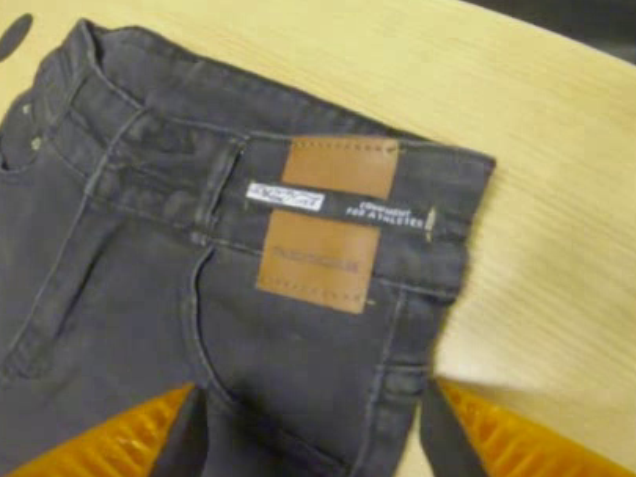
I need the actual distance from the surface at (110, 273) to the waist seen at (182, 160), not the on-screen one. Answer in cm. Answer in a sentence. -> The distance separating the surface at (110, 273) and the waist seen at (182, 160) is roughly 7.1 centimeters.
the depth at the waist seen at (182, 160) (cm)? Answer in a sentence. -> The z-distance from the camera to the waist seen at (182, 160) is 22.3 centimeters.
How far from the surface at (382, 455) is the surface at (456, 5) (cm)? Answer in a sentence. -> The distance of the surface at (456, 5) from the surface at (382, 455) is about 20.3 centimeters.
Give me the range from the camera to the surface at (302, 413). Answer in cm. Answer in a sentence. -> Seen from the camera, the surface at (302, 413) lies at a depth of 17.2 centimeters.
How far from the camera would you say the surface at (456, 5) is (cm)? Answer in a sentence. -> From where the picture was taken, the surface at (456, 5) is about 18.7 centimeters away.
